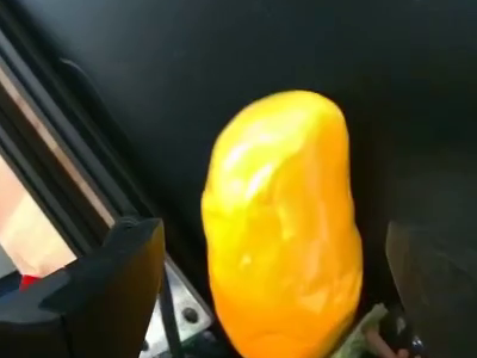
I need the approach-axis distance from the fingertips to the yellow-orange fruit.

2.2 cm.

how far left-right is the yellow-orange fruit relative to the hand

0.4 cm right.

